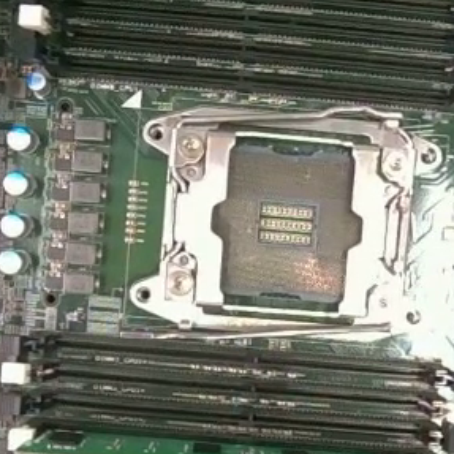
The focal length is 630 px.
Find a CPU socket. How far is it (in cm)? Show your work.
Location: (287, 204)
Endpoints: (284, 325), (290, 114)
Apparent span = √((290 - 284)² + (325 - 114)²) = 211 px
Real span ≈ 7.2 cm
Depth = focal length · real span / apparent span = 630 · 7.2 / 211 = 21.5 cm
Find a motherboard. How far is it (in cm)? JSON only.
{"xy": [223, 209], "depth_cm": 21.3}
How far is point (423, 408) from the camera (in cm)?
21.6
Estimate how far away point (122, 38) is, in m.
0.211
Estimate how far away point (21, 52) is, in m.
0.199
